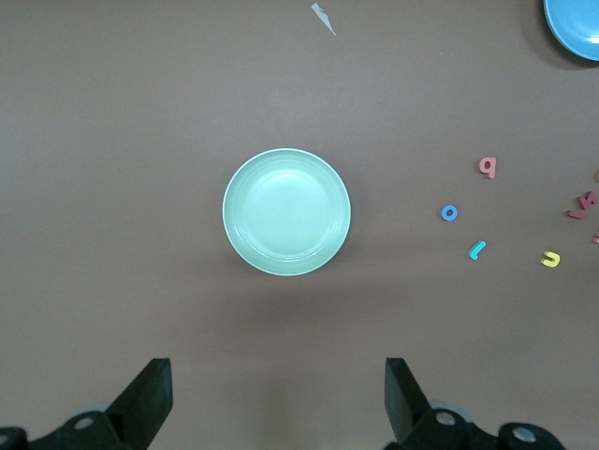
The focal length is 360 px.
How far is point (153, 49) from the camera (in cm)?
54.4
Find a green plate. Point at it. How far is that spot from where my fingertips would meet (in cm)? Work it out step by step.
Where the fingertips would meet: at (279, 366), depth ≈ 16.4 cm
Green plate: at (285, 203), depth ≈ 57.7 cm
Forward = object depth - fingertip depth = 57.7 - 16.4 = 41.3 cm
Right of the fingertips ≈ -1.6 cm
Down from the fingertips ≈ -10.2 cm
Straight-line distance = sqrt(forward^2 + right^2 + down^2) = sqrt(41.3^2 + (-1.6)^2 + (-10.2)^2) = 42.6 cm
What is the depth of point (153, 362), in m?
0.144
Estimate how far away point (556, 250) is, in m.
0.592
